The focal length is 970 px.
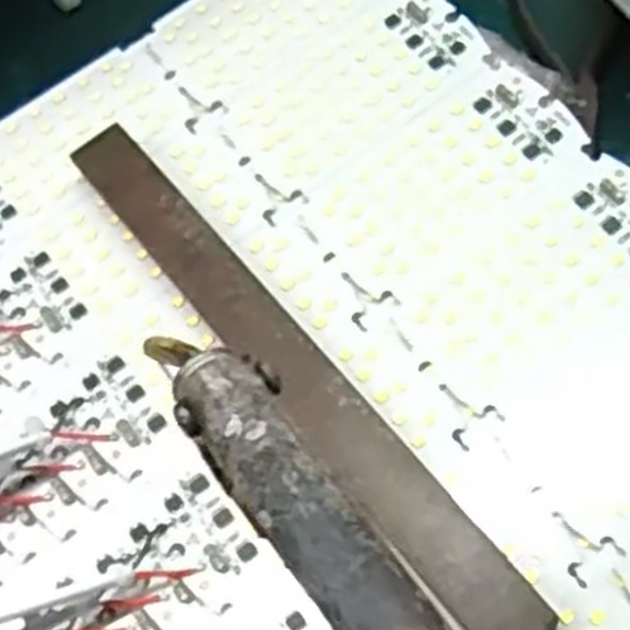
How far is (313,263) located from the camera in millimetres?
308

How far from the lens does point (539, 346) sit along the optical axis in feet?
0.902

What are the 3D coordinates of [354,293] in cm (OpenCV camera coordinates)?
(1.2, -0.6, 30.0)

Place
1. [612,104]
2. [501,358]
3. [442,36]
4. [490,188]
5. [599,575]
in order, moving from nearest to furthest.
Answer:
[599,575]
[501,358]
[490,188]
[442,36]
[612,104]

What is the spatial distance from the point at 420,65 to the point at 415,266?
0.079 meters

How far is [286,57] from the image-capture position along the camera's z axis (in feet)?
1.150

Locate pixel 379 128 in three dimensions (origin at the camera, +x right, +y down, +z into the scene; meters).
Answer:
(0.022, -0.061, 0.327)

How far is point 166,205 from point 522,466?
14.0cm

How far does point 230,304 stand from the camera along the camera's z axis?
0.294 meters

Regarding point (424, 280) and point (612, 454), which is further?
point (424, 280)

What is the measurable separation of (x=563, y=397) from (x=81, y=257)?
163 mm

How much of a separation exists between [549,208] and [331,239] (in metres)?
0.069

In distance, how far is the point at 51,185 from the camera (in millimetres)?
347

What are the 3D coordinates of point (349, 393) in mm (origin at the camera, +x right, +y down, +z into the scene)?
(10, 22, 272)

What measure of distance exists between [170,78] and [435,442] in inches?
6.64

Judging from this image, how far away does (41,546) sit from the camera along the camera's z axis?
0.946ft

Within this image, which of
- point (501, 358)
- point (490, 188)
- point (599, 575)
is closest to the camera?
point (599, 575)

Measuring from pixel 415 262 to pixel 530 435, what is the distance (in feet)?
0.219

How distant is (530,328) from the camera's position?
0.913ft

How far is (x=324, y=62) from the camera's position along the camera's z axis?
345 millimetres

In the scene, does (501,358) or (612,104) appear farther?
(612,104)

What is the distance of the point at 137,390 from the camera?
299 millimetres

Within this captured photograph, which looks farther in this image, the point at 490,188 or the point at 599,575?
the point at 490,188
